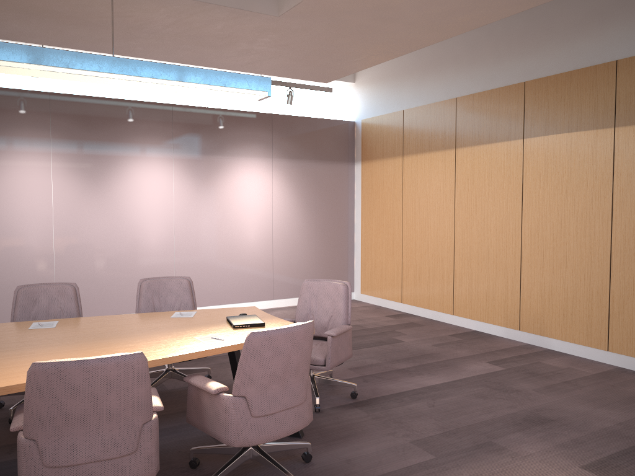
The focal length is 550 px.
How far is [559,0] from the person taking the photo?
234 inches

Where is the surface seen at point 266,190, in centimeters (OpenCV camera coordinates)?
(-79, -74, 853)

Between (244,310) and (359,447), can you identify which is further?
(244,310)

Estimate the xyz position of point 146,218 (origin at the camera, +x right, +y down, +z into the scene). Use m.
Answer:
(-2.37, -0.27, 7.62)

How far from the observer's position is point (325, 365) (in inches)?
168

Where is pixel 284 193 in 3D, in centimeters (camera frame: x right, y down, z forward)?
(-52, -71, 869)

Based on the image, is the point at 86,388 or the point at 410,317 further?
the point at 410,317

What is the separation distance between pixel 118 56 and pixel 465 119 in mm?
4808

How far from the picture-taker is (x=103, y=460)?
243 centimetres

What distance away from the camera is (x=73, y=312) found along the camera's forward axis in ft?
15.1

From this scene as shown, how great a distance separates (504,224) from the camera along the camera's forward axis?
262 inches

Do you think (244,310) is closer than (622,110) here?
Yes

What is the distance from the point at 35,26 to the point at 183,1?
4.85 ft

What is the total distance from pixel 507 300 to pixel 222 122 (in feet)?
15.4

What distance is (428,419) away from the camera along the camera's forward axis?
4.13 m

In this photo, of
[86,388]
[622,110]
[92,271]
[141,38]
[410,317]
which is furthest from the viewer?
[410,317]

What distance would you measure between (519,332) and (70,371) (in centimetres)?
546

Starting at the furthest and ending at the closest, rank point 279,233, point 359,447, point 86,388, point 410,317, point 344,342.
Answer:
1. point 279,233
2. point 410,317
3. point 344,342
4. point 359,447
5. point 86,388

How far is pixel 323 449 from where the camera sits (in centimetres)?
363

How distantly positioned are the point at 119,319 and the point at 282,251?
4703 millimetres

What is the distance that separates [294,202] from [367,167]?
4.40 ft

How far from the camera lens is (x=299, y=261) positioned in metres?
8.89

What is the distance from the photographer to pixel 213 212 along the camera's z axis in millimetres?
8114
